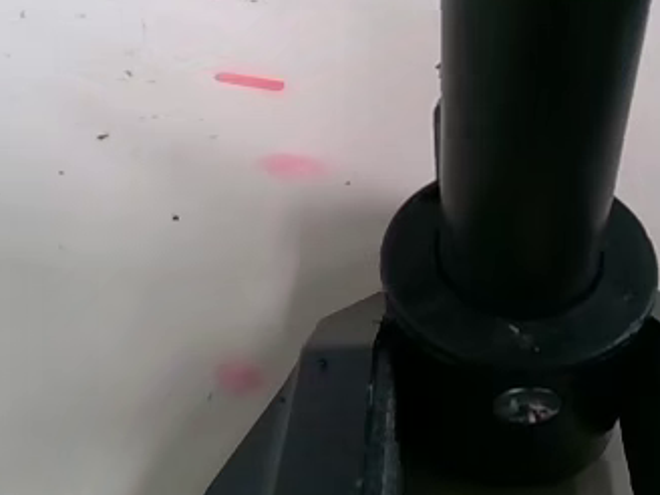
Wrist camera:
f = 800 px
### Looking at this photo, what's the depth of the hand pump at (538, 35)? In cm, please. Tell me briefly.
About 5.8 centimetres.

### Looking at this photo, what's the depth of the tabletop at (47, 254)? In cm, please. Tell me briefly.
About 11.1 centimetres.

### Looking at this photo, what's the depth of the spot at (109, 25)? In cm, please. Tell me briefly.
About 14.1 centimetres.

